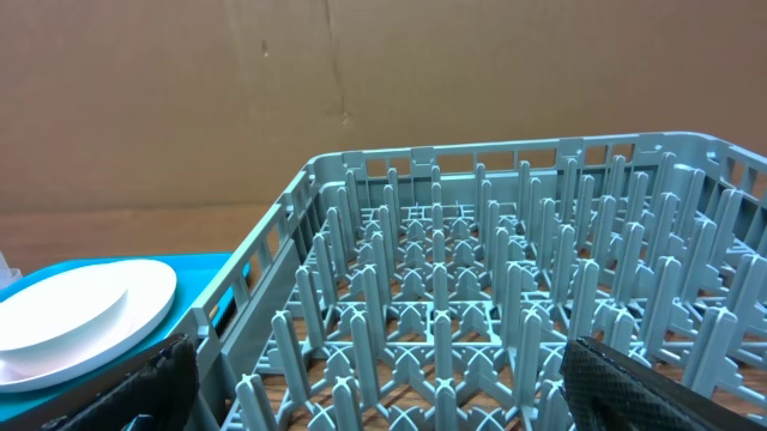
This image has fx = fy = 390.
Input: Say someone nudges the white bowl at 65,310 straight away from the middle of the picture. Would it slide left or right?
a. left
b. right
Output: a
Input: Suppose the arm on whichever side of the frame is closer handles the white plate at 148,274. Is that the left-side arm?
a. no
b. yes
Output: b
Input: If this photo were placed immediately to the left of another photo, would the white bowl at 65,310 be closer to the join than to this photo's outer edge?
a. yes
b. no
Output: b
